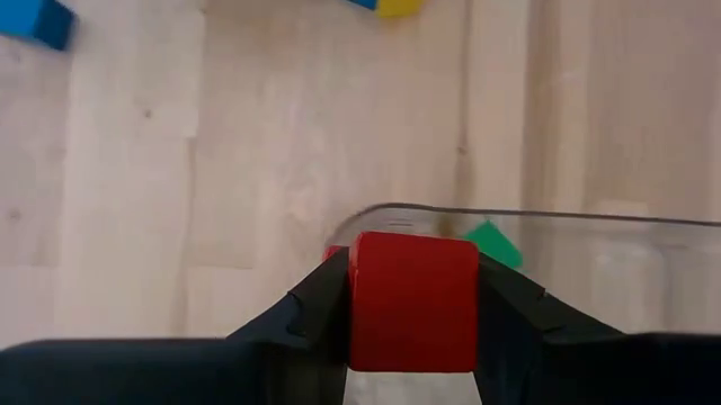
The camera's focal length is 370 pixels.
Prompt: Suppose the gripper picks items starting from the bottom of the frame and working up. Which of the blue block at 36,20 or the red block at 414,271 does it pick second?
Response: the blue block

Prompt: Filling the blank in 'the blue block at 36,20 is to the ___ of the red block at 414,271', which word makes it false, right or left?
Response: right

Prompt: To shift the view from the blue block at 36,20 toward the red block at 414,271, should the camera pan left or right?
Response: right

